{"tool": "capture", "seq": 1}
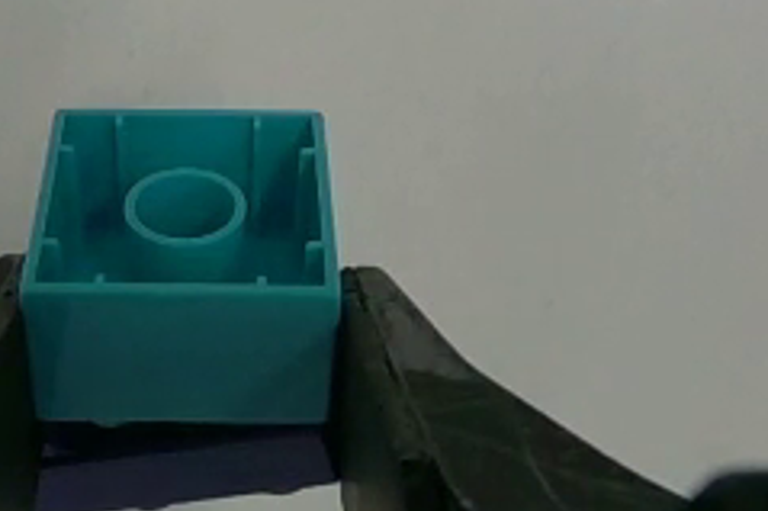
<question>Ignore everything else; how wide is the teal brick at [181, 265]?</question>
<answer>3.2 centimetres or so.</answer>
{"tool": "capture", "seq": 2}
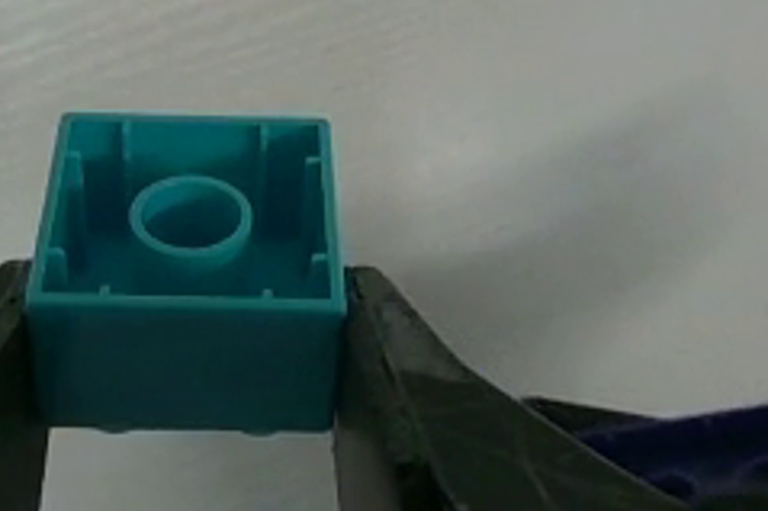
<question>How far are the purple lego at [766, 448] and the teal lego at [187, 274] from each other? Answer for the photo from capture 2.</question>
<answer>It's about 13.5 centimetres.</answer>
